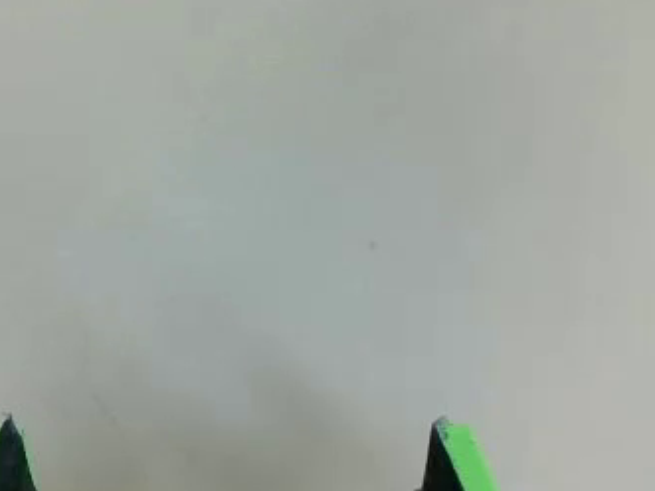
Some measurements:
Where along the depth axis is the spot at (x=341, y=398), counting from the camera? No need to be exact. 26 centimetres.
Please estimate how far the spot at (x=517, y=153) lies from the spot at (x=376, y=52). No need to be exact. 7 centimetres.
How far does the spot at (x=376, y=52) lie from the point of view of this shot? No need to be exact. 28 centimetres.
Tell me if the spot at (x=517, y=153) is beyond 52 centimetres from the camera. No.
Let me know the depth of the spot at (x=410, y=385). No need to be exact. 27 centimetres.
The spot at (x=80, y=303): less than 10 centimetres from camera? No.
